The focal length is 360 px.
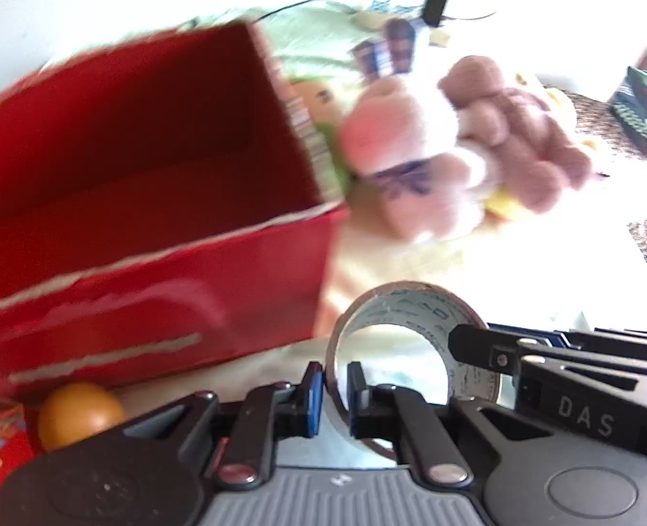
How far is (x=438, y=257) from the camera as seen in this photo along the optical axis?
267mm

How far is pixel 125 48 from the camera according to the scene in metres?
0.183

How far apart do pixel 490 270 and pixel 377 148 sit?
0.141m

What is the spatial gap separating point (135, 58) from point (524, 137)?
11.30 inches

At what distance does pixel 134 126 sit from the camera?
241 millimetres

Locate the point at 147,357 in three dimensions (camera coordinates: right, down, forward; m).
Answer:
(-0.090, 0.046, 0.161)

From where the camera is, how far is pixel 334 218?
11.6 cm

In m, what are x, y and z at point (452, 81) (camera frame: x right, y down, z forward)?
(0.104, -0.152, 0.256)

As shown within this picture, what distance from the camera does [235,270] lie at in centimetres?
12.2

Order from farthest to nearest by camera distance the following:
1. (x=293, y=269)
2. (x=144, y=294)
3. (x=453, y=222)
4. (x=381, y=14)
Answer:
(x=381, y=14)
(x=453, y=222)
(x=293, y=269)
(x=144, y=294)

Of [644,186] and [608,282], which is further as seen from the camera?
[644,186]

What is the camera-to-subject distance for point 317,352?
0.719ft

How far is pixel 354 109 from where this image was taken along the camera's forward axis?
21.4 cm

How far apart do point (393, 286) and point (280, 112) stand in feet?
0.320

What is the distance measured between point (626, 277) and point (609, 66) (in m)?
1.030

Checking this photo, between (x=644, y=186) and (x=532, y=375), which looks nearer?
(x=532, y=375)

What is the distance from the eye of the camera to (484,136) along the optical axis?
0.232 m

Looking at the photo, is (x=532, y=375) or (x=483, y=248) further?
(x=483, y=248)

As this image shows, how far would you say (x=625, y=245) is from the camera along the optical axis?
30.8 centimetres

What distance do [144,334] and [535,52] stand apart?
3.422 feet

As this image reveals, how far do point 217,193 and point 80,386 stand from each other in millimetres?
175

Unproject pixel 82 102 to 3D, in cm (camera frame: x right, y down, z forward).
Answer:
(-18.0, -12.1, 20.1)

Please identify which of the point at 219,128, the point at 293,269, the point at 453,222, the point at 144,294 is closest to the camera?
the point at 144,294
